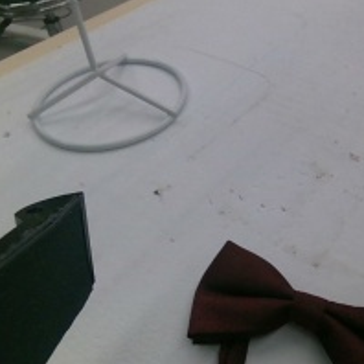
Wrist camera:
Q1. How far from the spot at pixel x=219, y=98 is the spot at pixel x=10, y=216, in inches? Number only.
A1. 7.5

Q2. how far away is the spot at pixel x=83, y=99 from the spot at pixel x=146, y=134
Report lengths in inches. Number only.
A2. 3.5

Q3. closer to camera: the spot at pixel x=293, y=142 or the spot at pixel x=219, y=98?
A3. spot at pixel x=293, y=142

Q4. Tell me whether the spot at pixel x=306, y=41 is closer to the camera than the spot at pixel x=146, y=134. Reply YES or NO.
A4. NO.

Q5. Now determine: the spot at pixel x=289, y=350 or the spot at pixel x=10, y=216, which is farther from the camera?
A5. spot at pixel x=10, y=216

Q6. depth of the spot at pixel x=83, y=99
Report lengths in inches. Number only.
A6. 15.1

